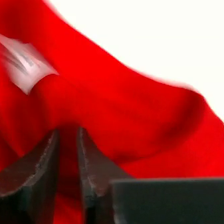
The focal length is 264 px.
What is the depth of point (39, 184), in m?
0.077
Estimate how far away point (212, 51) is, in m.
0.150
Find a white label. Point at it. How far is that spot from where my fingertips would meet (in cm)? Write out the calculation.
Where the fingertips would meet: pixel (67, 134), depth ≈ 14.9 cm
White label: pixel (23, 66), depth ≈ 14.3 cm
Ahead = object depth - fingertip depth = 14.3 - 14.9 = -0.6 cm
Right of the fingertips ≈ -2.4 cm
Down from the fingertips ≈ -3.8 cm
Total distance = √(ahead² + right² + down²) = √((-0.6)² + (-2.4)² + (-3.8)²) = 4.5 cm
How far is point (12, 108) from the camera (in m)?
0.145
